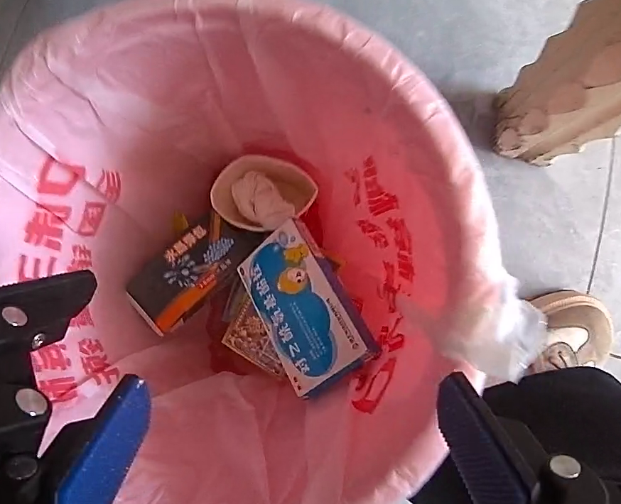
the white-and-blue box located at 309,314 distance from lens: 279 millimeters
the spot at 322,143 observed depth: 266 millimeters
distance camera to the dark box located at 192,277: 312 millimeters
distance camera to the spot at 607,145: 391 millimeters
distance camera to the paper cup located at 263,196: 336 millimeters
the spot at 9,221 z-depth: 198 millimeters
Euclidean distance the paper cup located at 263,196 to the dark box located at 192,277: 83 millimeters
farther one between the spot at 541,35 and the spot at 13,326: The spot at 541,35
